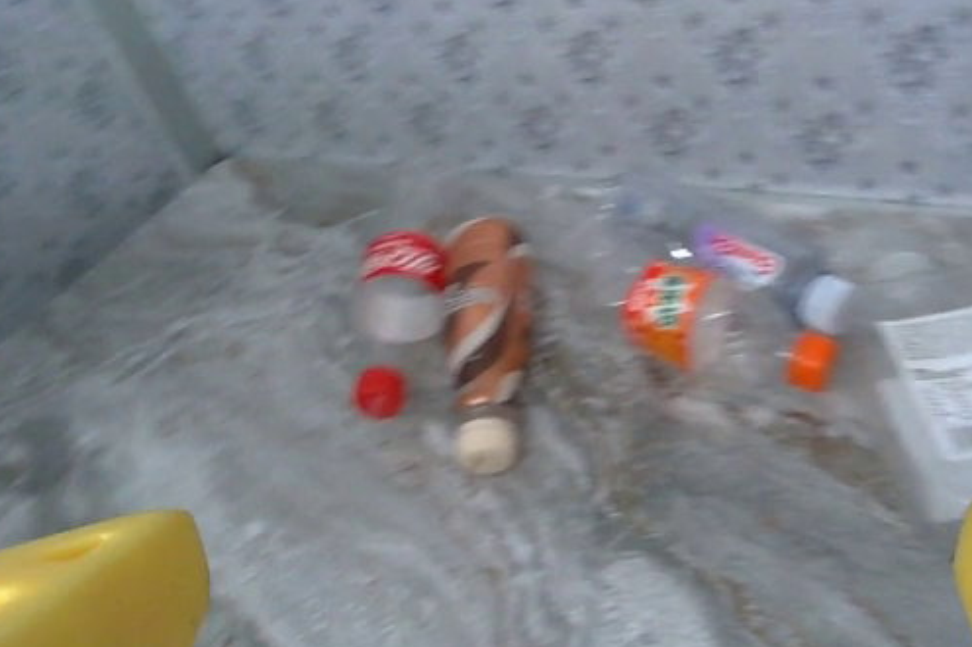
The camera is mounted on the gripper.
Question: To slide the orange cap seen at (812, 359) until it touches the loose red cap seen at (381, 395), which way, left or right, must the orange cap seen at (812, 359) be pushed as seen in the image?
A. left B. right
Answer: A.

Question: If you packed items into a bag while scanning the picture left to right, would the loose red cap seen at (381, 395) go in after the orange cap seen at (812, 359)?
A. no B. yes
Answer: A.

